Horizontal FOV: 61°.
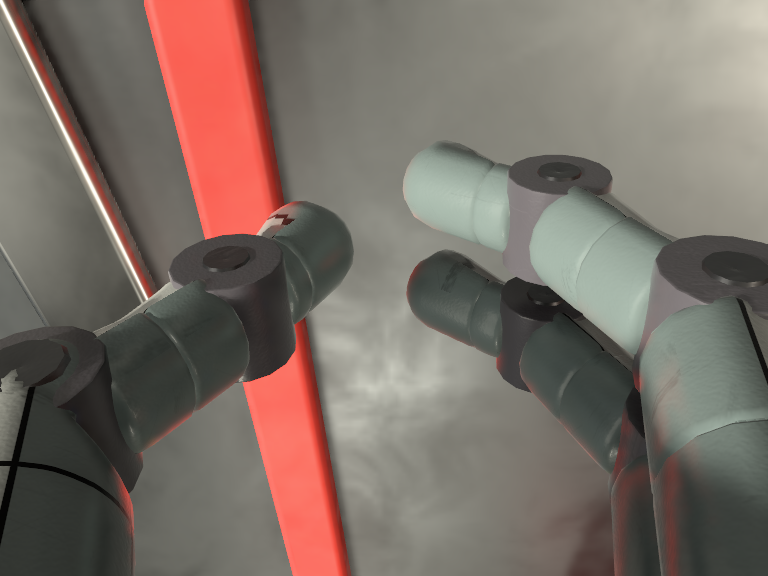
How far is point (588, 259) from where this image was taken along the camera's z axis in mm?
88

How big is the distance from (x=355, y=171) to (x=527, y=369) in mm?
149

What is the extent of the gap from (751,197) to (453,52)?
5.06 inches

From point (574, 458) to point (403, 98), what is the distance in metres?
0.201

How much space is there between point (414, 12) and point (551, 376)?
0.497 ft

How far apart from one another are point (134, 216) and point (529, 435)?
20.5cm

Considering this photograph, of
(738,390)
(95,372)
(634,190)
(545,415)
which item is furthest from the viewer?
(545,415)

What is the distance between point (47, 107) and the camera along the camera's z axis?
0.218 meters

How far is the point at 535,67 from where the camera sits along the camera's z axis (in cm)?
22.3

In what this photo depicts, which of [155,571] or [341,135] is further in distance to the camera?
[155,571]

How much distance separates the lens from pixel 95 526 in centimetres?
6.7

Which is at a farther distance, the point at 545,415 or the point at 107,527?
the point at 545,415

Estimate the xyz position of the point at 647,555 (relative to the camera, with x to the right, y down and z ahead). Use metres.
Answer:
(0.030, 0.030, 0.073)

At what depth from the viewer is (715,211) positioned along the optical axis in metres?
0.252

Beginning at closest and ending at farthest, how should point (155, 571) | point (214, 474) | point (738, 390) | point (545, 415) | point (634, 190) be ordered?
point (738, 390) → point (634, 190) → point (545, 415) → point (214, 474) → point (155, 571)

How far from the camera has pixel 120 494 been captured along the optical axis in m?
0.074

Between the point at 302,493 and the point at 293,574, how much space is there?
69 mm

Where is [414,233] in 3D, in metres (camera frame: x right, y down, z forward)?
(0.012, -0.021, 0.257)

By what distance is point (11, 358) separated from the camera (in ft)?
0.272

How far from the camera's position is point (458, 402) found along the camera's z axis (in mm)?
306

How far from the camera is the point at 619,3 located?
0.212m

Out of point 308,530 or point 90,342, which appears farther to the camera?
point 308,530

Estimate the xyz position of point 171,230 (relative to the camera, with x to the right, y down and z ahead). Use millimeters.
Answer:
(-83, -23, 256)
